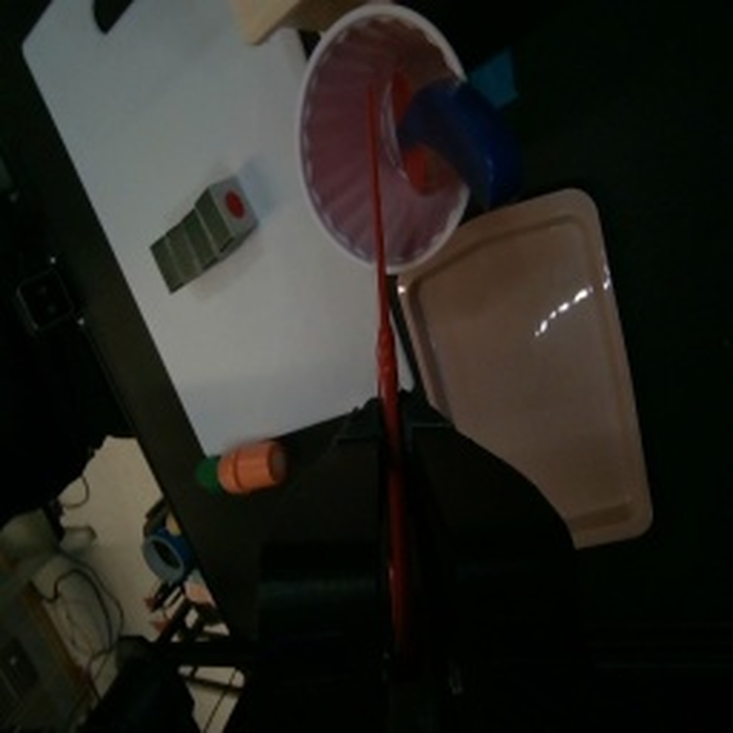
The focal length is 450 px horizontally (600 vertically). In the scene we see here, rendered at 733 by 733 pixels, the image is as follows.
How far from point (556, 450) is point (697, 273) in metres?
0.139

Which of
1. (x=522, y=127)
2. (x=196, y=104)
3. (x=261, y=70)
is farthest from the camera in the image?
(x=196, y=104)

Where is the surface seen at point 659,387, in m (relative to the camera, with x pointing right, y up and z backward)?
(0.214, -0.011, -0.327)

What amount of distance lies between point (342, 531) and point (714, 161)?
0.314 metres

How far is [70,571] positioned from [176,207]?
2.356m

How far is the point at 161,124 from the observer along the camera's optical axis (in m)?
0.404

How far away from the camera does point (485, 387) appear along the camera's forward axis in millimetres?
375

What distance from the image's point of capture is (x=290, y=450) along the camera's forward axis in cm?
47.9

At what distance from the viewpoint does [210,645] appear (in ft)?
2.186

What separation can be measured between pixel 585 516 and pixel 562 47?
10.78 inches

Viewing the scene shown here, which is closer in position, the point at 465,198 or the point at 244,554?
the point at 465,198

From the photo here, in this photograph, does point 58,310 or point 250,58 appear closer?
point 250,58

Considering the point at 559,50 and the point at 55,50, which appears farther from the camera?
the point at 55,50

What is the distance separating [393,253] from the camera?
0.869ft

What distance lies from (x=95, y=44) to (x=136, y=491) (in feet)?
5.422

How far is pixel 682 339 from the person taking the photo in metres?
0.311

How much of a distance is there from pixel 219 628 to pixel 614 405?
2.175 feet

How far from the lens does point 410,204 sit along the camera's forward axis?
287 mm

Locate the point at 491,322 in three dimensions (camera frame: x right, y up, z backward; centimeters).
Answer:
(9.6, 2.7, -35.5)

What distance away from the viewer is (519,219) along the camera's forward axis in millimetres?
318

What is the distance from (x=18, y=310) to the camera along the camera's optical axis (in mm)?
497

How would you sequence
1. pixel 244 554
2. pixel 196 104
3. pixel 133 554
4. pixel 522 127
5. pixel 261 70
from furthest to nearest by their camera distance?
pixel 133 554, pixel 244 554, pixel 196 104, pixel 261 70, pixel 522 127

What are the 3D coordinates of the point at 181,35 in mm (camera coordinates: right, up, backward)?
(-156, 207, -369)
